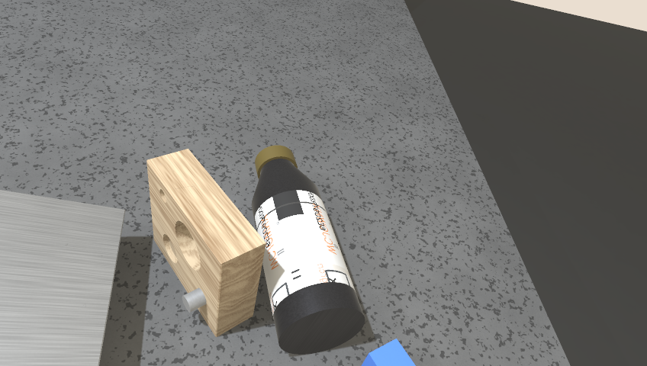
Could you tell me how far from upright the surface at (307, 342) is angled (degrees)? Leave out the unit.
0
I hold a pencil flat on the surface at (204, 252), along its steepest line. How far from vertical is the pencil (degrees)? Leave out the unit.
0
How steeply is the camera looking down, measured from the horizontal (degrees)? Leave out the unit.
40
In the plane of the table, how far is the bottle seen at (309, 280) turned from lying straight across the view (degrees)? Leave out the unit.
75
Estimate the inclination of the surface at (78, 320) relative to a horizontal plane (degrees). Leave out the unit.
15
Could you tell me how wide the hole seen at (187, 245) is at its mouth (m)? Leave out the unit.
0.03
